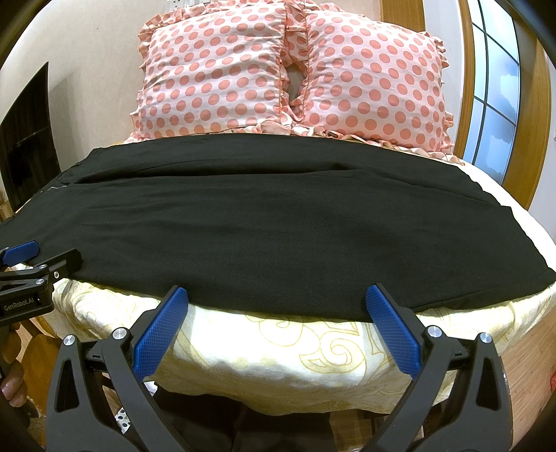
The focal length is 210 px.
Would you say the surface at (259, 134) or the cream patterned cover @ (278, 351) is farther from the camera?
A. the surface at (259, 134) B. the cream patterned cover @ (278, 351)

A

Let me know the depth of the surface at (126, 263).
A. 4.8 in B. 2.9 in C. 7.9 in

A

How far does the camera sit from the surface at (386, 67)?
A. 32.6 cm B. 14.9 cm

A

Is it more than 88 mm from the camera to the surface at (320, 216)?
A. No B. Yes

B

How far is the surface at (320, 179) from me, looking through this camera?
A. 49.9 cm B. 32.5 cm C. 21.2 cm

C

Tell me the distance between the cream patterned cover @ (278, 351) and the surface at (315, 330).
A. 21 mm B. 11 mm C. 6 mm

A

